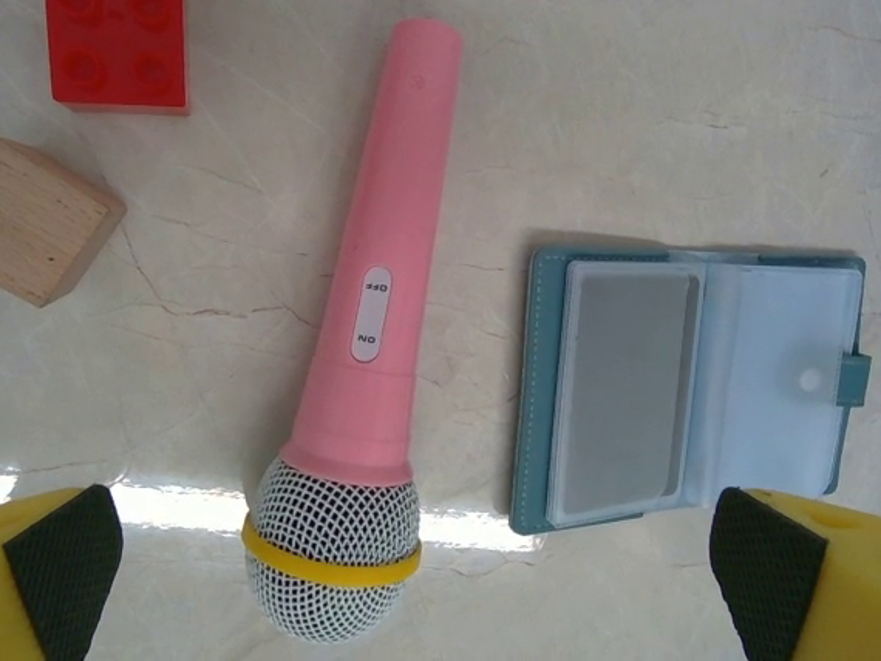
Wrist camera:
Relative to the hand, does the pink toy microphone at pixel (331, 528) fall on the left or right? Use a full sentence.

To bring the tool in line with the pink toy microphone at pixel (331, 528), nudge it left.

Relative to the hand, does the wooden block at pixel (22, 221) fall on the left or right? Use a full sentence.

To bring the tool in line with the wooden block at pixel (22, 221), nudge it left.

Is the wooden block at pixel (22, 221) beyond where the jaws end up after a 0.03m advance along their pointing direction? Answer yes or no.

Yes.

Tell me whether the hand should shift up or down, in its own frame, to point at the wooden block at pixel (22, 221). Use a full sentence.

In the gripper's frame, pointing straight at the wooden block at pixel (22, 221) requires the gripper to move up.

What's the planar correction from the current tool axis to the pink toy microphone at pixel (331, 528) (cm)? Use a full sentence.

To line the gripper up with the pink toy microphone at pixel (331, 528) in its own frame, it should move 2.1cm left and 5.1cm down.

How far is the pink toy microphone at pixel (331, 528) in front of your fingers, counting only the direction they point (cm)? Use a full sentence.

Ignoring sideways offset, the pink toy microphone at pixel (331, 528) is ahead of the fingertips along the gripper's pointing direction by 4.5cm.

